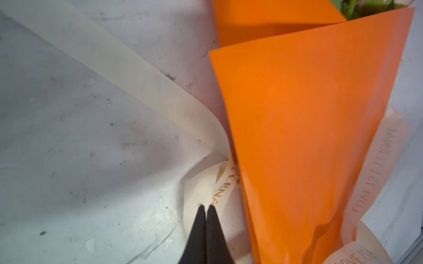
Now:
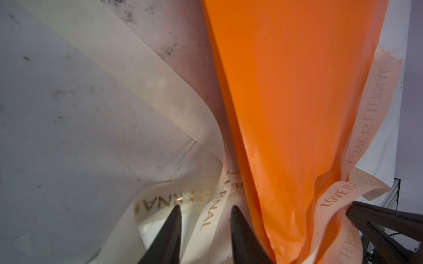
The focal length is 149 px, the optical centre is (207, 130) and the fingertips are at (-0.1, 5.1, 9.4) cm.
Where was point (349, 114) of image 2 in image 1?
[353, 167]
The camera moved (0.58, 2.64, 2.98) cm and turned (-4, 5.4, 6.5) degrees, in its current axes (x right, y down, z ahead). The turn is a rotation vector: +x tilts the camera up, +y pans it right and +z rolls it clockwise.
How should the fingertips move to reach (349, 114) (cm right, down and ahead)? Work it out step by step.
Match in image 1: (353, 167)
Lens distortion: small, but non-square pixels can throw off triangulation
Depth ≈ 17.2 cm
Right of the camera = (x - centre x) * depth / focal length = (349 - 207) * 17.2 / 149 = 16.4 cm
Down from the camera = (y - centre y) * depth / focal length = (114 - 130) * 17.2 / 149 = -1.8 cm
From the fingertips = (right, down, depth) - fingertips = (16.4, -1.8, 17.2) - (-0.1, 5.1, 9.4) = (16.5, -6.9, 7.8) cm
Would closing now pinch that exact spot? no
